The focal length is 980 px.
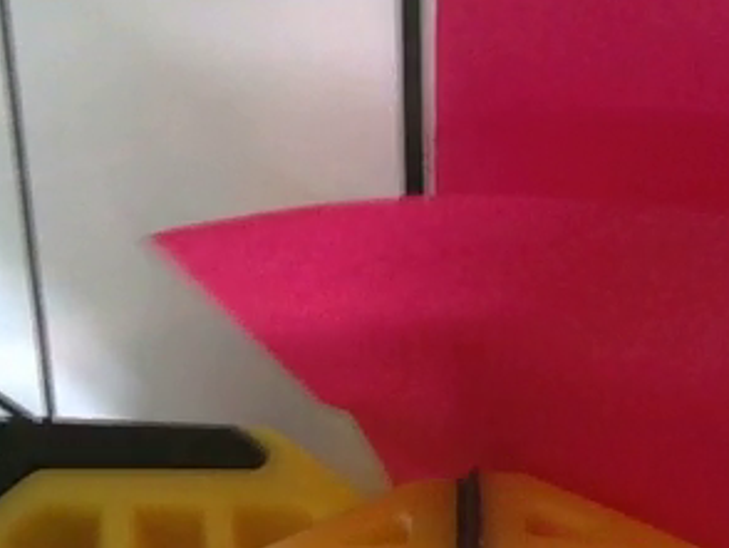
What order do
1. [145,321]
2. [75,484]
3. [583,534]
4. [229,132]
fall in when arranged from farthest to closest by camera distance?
[145,321] → [229,132] → [75,484] → [583,534]

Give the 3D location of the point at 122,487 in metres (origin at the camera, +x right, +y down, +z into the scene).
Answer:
(-0.026, 0.023, 0.113)

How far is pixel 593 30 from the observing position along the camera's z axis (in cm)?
8.6

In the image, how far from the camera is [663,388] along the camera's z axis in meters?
0.081

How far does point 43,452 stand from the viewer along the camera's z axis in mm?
114

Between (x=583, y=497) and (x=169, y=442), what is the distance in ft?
0.169

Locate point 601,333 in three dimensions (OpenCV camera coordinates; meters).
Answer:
(0.020, 0.005, 0.082)

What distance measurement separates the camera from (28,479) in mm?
111

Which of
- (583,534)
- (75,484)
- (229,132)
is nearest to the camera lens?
(583,534)

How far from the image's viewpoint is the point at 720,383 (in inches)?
3.06

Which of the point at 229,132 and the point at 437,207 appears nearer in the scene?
the point at 437,207

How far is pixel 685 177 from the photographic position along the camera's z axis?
3.31 inches

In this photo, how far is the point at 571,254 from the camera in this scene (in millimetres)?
82

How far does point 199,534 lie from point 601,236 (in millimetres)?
60

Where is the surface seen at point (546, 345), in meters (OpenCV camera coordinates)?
(0.016, 0.006, 0.086)

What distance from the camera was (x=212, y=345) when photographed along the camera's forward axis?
0.155 m

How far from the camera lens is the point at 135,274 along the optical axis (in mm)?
166

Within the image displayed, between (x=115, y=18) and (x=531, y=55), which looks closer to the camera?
(x=531, y=55)

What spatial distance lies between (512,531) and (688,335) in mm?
21

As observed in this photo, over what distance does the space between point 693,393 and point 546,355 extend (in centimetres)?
1.3

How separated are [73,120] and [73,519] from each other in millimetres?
80

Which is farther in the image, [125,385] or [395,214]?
[125,385]

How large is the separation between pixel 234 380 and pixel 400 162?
0.053 meters
